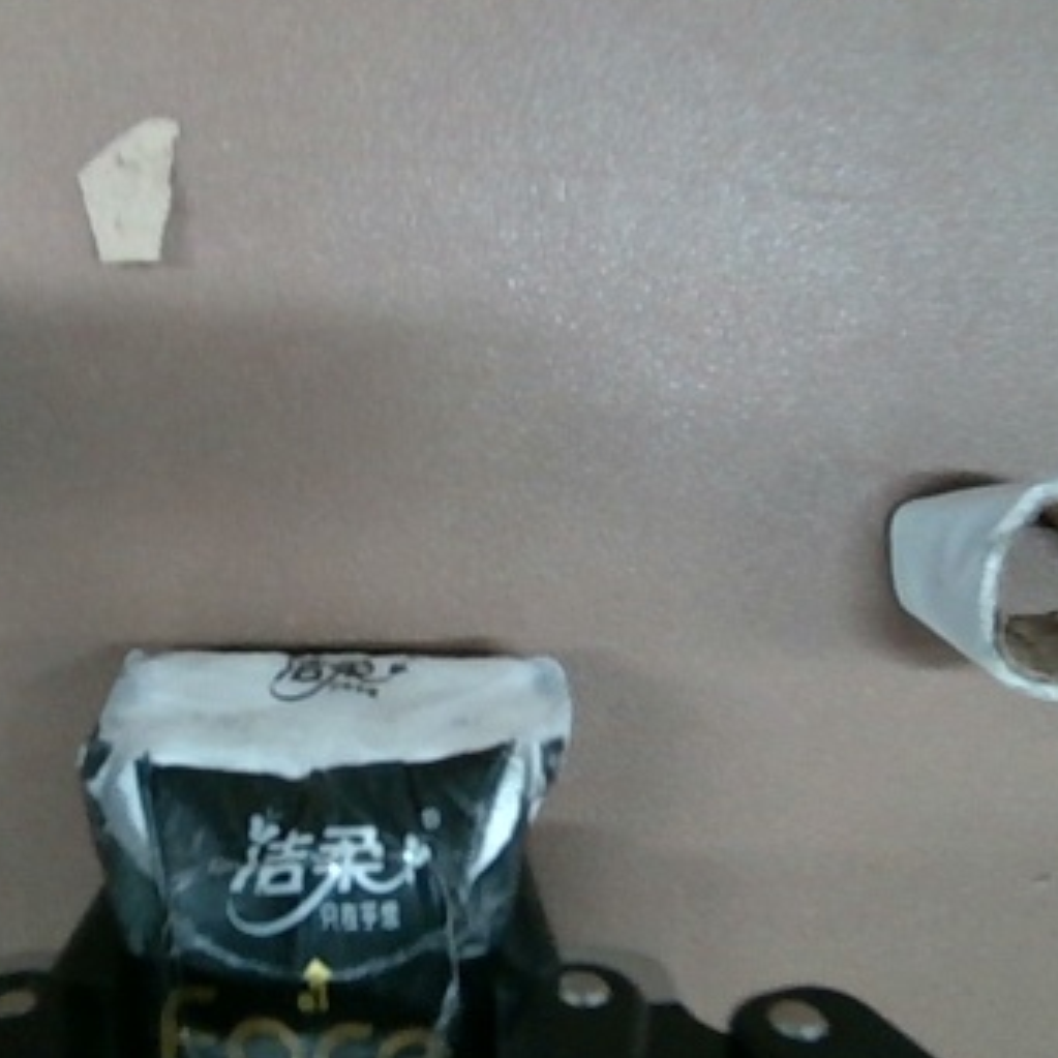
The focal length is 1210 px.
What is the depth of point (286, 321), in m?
0.148
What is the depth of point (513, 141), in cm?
14.7
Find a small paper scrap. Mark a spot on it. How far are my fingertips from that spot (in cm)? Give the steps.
Where the fingertips would meet: pixel (325, 891), depth ≈ 16.4 cm
Small paper scrap: pixel (125, 184), depth ≈ 14.5 cm
Ahead = object depth - fingertip depth = 14.5 - 16.4 = -1.9 cm
Right of the fingertips ≈ -2.3 cm
Down from the fingertips ≈ -9.2 cm
Distance = √(ahead² + right² + down²) = √((-1.9)² + (-2.3)² + (-9.2)²) = 9.7 cm
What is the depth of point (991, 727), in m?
0.159
